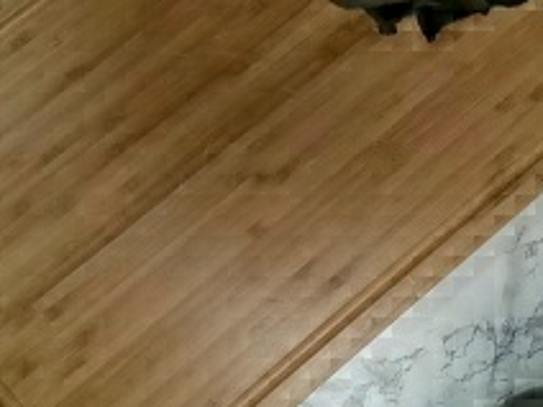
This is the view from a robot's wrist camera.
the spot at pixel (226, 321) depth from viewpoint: 17.5 inches
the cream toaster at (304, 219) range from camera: cream toaster not found
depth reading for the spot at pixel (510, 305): 17.9 inches
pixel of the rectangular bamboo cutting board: (229, 200)
